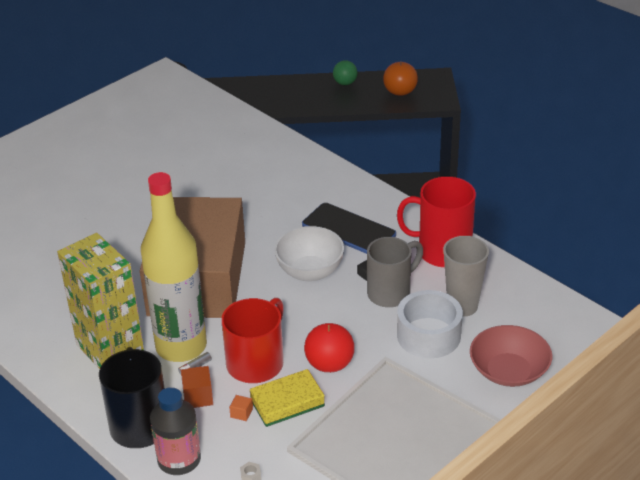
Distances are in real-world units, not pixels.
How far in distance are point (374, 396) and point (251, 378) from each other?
175mm

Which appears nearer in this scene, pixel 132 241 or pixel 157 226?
pixel 157 226

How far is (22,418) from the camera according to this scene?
3006mm

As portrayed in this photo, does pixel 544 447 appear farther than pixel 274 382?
No

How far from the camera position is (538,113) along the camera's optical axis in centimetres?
395.4

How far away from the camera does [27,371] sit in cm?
180.2

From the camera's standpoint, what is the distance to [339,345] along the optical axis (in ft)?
5.726

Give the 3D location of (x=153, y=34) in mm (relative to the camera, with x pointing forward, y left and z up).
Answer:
(4393, 583, 720)

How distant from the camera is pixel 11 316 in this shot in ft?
6.210

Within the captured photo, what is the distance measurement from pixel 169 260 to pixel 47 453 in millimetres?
1385

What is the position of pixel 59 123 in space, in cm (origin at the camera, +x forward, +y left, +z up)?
(229.2, 47.6, 21.3)

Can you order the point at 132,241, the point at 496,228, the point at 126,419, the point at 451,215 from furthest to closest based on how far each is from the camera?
the point at 496,228 > the point at 132,241 > the point at 451,215 > the point at 126,419

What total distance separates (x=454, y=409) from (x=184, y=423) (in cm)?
37.8

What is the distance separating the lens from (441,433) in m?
1.688

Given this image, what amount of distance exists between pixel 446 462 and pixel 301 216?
22.27 inches

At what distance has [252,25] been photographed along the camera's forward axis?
442.4 centimetres

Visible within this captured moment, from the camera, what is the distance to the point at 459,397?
172.8 centimetres
